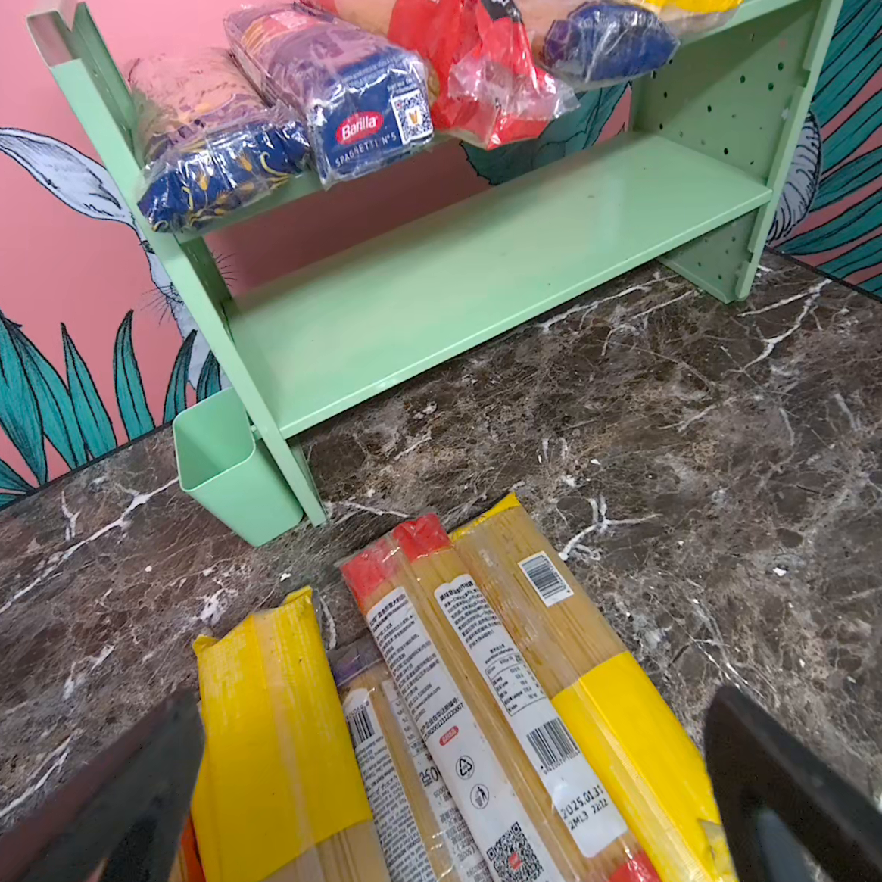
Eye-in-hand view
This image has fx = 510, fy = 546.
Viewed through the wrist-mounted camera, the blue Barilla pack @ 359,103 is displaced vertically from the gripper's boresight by 11 cm up.
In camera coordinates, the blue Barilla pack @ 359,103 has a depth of 24 cm.
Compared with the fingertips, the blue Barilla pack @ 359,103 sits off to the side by 4 cm to the left.
